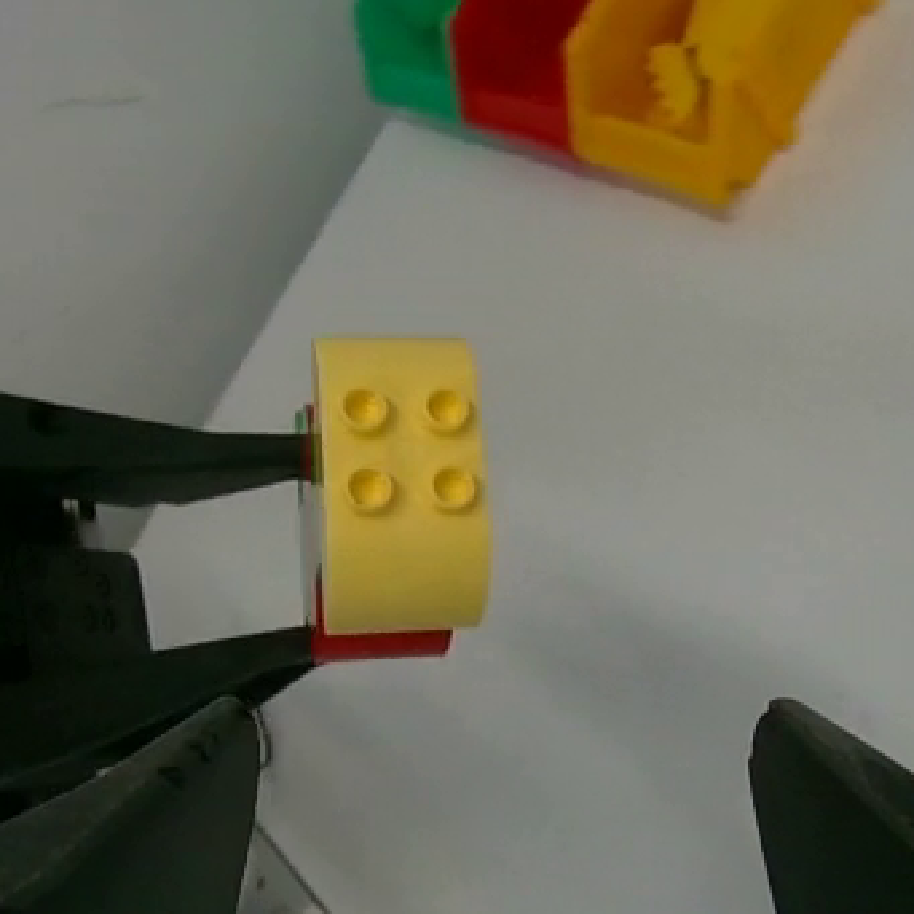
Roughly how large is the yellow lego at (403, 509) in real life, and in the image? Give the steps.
True span ~ 5.8 cm
Endpoints: (396, 338), (409, 627)
Span in pixels = sqrt((409 - 396)**2 + (627 - 338)**2) = 289 px
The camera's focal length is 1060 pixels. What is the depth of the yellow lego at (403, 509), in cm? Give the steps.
Depth = focal length * true span / span in pixels = 1060 * 5.8 / 289 = 21.3 cm
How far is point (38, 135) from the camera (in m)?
0.755
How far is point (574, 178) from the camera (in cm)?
68.2
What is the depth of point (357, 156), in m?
0.916
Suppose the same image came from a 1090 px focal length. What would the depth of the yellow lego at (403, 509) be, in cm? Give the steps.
Depth = focal length * true span / span in pixels = 1090 * 5.8 / 289 = 21.9 cm
